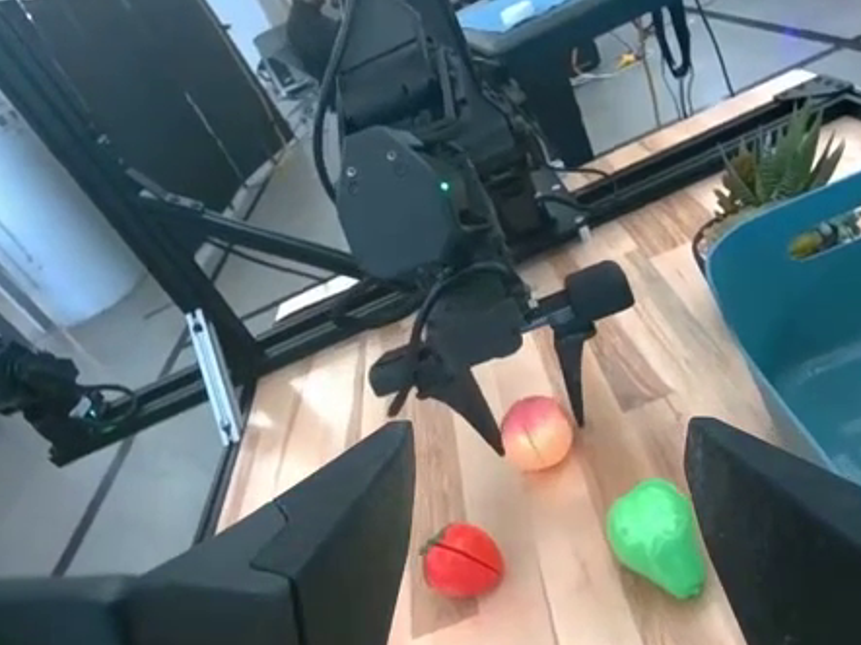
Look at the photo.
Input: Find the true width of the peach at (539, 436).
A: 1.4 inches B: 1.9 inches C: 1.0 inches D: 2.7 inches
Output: B
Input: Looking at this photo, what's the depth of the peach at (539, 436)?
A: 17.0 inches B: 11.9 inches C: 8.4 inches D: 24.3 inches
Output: A
